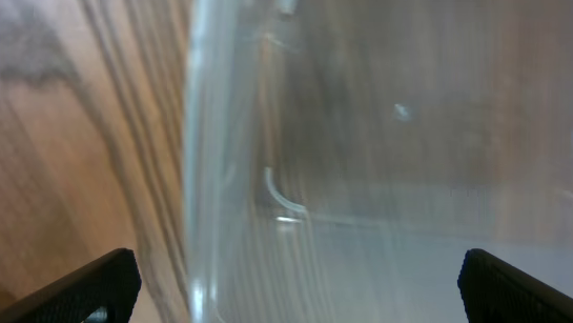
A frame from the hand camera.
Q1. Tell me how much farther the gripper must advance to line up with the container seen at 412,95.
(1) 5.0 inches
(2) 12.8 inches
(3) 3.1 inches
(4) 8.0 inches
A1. 1

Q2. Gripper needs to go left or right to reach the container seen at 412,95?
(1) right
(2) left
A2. 1

